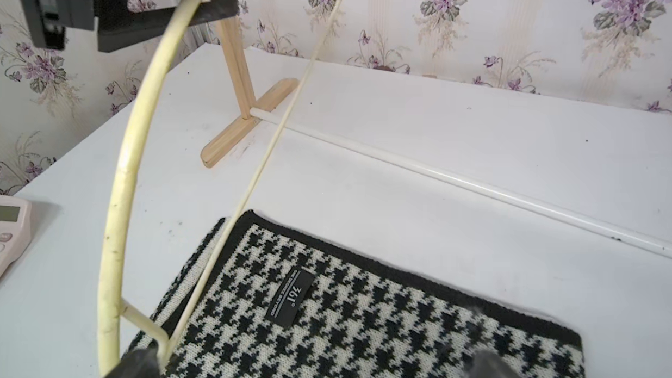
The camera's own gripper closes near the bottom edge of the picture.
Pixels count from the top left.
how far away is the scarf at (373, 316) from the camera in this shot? Its depth is about 332 millimeters.
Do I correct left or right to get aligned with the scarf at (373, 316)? Going by the photo, right.
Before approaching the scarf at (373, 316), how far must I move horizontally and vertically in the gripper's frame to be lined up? It's 60 millimeters right and 178 millimeters down.
